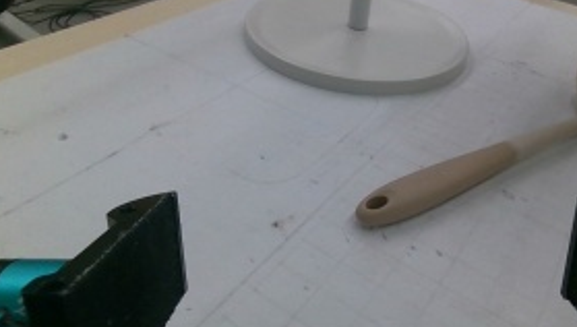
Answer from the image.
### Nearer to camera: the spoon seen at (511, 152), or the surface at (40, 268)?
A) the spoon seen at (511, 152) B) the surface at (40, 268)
B

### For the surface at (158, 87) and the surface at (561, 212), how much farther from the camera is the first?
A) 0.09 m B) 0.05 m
A

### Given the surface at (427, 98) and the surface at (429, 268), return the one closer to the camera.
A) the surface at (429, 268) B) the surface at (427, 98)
A

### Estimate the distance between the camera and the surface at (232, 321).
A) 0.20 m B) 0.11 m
A

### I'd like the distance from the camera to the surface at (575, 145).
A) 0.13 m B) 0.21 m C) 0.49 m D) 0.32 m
D

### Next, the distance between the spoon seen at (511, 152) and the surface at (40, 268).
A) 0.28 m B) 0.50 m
A

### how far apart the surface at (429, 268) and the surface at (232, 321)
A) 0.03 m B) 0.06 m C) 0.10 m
C

